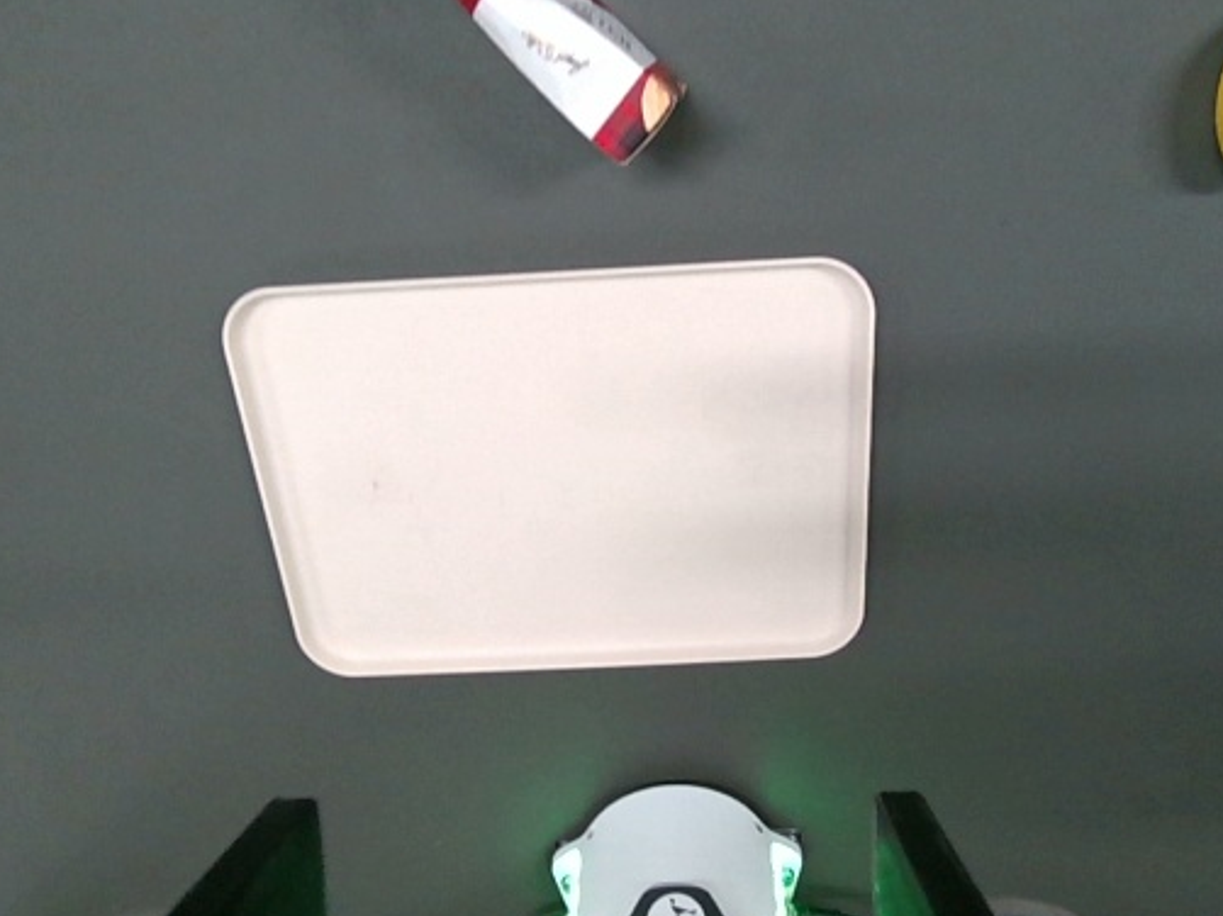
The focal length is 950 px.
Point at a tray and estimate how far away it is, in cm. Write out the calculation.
Location: (559, 466)
Edge pixels: (260, 488), (870, 455)
Size in pixels = √((870 − 260)² + (488 − 455)²) = 611 px
Real size ≈ 37.1 cm
Distance from the camera = focal length × real size / size in pixels = 950 × 37.1 / 611 = 57.7 cm
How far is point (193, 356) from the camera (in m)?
0.547
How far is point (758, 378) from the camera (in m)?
0.547
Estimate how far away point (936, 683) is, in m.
0.626
